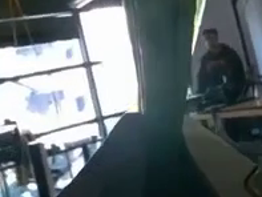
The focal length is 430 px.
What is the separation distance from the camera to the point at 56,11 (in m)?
4.95

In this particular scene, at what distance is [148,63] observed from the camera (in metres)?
0.10

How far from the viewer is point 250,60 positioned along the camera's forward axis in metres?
4.62

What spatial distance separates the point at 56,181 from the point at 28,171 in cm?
31.9

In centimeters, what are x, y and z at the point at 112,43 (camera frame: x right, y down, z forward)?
(-22.4, -66.6, 512.9)

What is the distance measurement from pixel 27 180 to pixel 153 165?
14.309 ft

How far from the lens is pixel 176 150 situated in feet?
0.29

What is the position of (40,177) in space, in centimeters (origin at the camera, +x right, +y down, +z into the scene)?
(-85.5, 73.8, 413.6)

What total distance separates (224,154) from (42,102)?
4.83 metres

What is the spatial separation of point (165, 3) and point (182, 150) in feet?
0.11

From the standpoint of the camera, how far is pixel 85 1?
496.2 cm

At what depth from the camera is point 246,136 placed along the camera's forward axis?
12.407ft

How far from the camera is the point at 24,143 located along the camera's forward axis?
423.8 centimetres

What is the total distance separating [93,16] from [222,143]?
5.11 metres

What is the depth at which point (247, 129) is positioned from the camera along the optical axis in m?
3.76

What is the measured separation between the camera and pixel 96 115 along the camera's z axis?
499.2 cm

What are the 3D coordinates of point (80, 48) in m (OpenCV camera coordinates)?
(-0.590, -0.588, 5.010)
